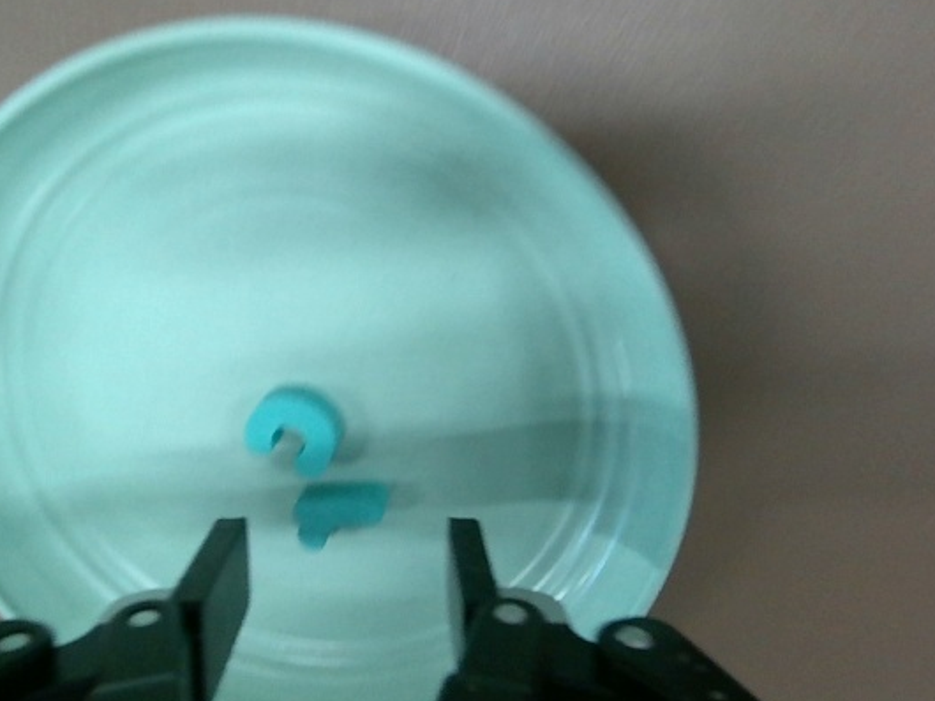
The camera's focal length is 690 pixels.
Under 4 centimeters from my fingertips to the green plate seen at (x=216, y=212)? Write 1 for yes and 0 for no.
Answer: 0
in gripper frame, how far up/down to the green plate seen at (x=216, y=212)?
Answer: 8.2 centimeters up
